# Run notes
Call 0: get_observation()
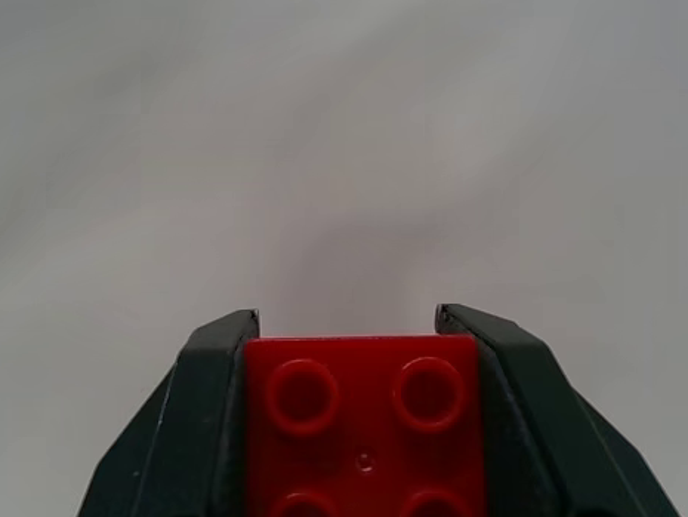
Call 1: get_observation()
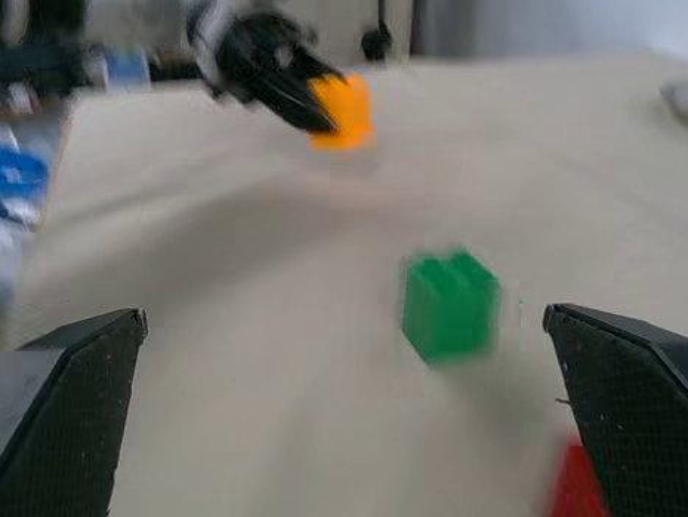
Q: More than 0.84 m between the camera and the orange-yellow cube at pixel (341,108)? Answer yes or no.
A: no
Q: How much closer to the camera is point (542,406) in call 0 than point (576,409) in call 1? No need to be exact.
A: 0.03 m
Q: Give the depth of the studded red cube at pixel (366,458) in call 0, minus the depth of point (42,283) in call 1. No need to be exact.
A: -0.26 m
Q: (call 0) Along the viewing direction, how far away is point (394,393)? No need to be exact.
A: ~0.07 m
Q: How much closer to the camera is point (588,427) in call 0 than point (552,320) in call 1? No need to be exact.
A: 0.04 m
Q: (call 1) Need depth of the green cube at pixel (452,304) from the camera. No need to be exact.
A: ~0.25 m
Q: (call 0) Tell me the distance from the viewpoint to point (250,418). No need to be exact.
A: ~0.07 m
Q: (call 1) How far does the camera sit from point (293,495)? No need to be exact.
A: ~0.21 m
